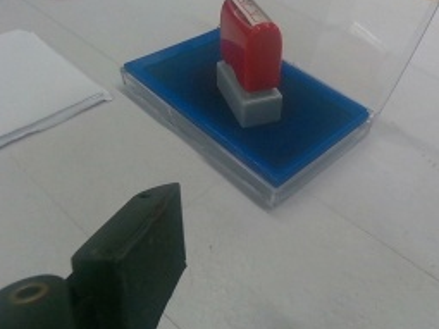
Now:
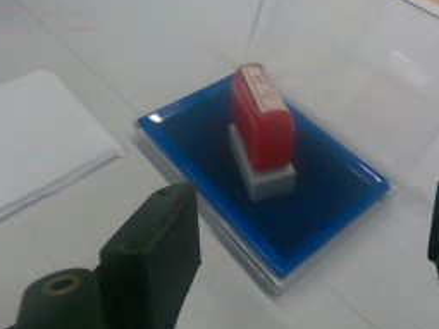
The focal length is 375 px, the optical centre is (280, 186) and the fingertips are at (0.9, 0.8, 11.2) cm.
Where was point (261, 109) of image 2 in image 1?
[252, 22]
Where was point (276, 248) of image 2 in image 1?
[268, 162]
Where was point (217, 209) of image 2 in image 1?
[209, 133]
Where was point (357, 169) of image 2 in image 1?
[337, 102]
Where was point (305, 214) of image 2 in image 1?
[293, 136]
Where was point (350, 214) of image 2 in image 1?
[334, 136]
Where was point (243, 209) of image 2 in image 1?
[235, 133]
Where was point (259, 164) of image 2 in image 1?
[249, 85]
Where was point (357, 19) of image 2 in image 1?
out of view
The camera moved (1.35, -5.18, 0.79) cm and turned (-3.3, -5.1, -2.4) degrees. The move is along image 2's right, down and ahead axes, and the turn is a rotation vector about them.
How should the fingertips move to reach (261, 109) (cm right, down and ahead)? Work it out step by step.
Same point in image 1: (252, 22)
Lens distortion: small
With the camera's turn undone = (252, 22) rotated by (3.3, 5.1, 2.4) degrees = (293, -4)
Disparity in y = -4 − 109 = -113 px
Pixels from centre = -4 − 186 = -190 px
Depth = (focal length × move down − pixels from centre × move ahead) ÷ disparity = (375 × (-5.18) − (-190) × 0.79) ÷ (-113) = (-1942.5 − (-150.1)) ÷ (-113) = -1792.4 ÷ (-113) = 15.9 cm
Right of the camera = (x − centre x) × depth ÷ focal length = (261 − 280) × 15.9 ÷ 375 = -0.8 cm
Down from the camera = (y − centre y) × depth ÷ focal length = (109 − 186) × 15.9 ÷ 375 = -3.3 cm
From the fingertips = (right, down, depth) − fingertips = (-0.8, -3.3, 15.9) − (0.9, 0.8, 11.2) = (-1.7, -4.1, 4.7) cm
Between the fingers? no
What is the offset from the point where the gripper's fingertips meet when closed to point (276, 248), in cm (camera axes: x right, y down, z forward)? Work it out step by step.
Same point in image 1: (268, 162)
Lens distortion: small
With the camera's turn undone = (268, 162) rotated by (3.3, 5.1, 2.4) degrees = (303, 140)
Disparity in y = 140 − 248 = -108 px
Pixels from centre = 140 − 186 = -46 px
Depth = (focal length × move down − pixels from centre × move ahead) ÷ disparity = (375 × (-5.18) − (-46) × 0.79) ÷ (-108) = (-1942.5 − (-36.34)) ÷ (-108) = -1906.16 ÷ (-108) = 17.6 cm
Right of the camera = (x − centre x) × depth ÷ focal length = (276 − 280) × 17.6 ÷ 375 = -0.2 cm
Down from the camera = (y − centre y) × depth ÷ focal length = (248 − 186) × 17.6 ÷ 375 = 2.9 cm
From the fingertips = (right, down, depth) − fingertips = (-0.2, 2.9, 17.6) − (0.9, 0.8, 11.2) = (-1.1, 2.1, 6.4) cm
Between the fingers? no
